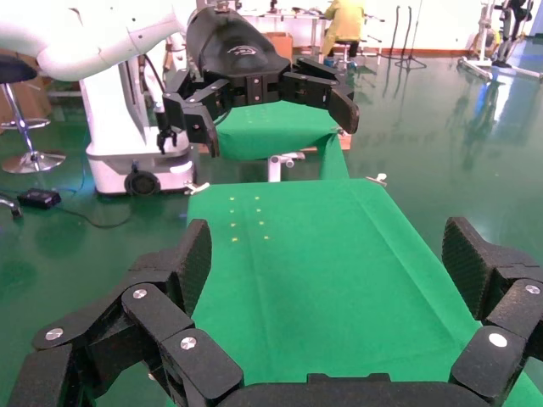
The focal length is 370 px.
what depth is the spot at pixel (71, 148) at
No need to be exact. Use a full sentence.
The spot at pixel (71, 148) is at a depth of 2.9 m.
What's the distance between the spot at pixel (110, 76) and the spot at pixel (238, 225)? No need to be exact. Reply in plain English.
Straight-line distance, the spot at pixel (110, 76) to the spot at pixel (238, 225): 1.3 m.
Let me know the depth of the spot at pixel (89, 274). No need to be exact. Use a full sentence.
The spot at pixel (89, 274) lies at roughly 1.7 m from the camera.
